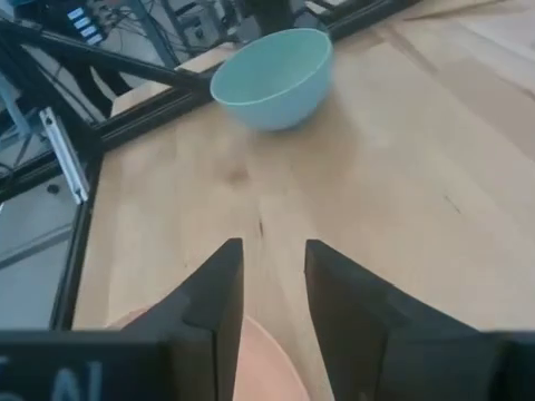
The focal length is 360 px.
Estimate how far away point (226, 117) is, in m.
0.54
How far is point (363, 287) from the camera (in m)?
0.07
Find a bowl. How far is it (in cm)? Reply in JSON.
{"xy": [271, 82], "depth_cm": 49.4}
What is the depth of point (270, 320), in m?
0.30
